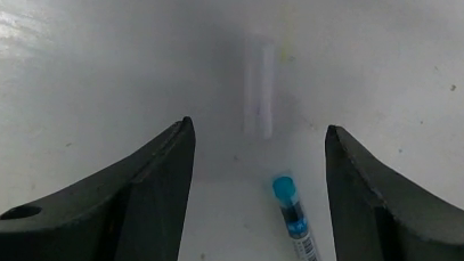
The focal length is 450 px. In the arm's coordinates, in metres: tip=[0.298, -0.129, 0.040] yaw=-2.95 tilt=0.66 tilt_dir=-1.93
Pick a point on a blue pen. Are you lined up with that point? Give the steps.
Blue pen: pixel (285, 192)
Spot straight below the gripper: (231, 98)
Gap right in the picture ≈ 0.023 m
Gap up in the picture ≈ -0.048 m
Picture right, in the arm's axes = (cos(yaw), sin(yaw)) = (cos(-2.95), sin(-2.95)) = (-0.982, -0.190)
Picture up, in the arm's axes = (-sin(yaw), cos(yaw)) = (0.190, -0.982)
Move = gap right × picture right + gap up × picture up = 0.023 × (-0.982, -0.190) + (-0.048) × (0.190, -0.982) = (-0.032, 0.043) m
Target = tip + move = (0.298, -0.129) + (-0.032, 0.043) = (0.266, -0.086) m
Distance to move = √((-0.032)² + 0.043²) = 0.054 m
Lined up (within 0.02 m)? 0.054 ≥ 0.02, so no
